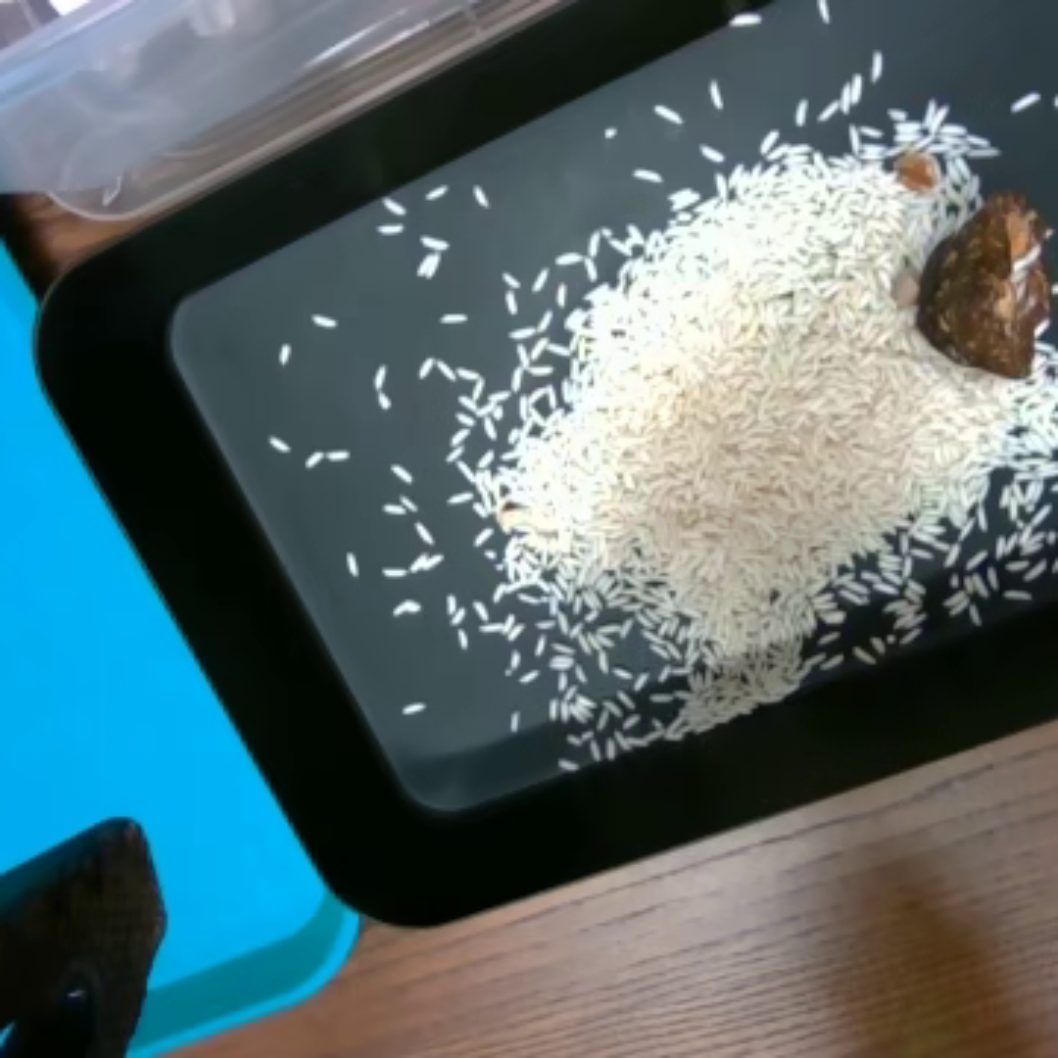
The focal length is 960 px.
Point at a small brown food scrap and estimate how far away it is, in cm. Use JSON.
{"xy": [985, 298], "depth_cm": 20.8}
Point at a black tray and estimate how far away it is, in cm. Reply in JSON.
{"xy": [436, 847], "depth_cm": 27.7}
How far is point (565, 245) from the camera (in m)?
0.239
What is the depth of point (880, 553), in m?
0.252
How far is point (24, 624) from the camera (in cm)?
28.2
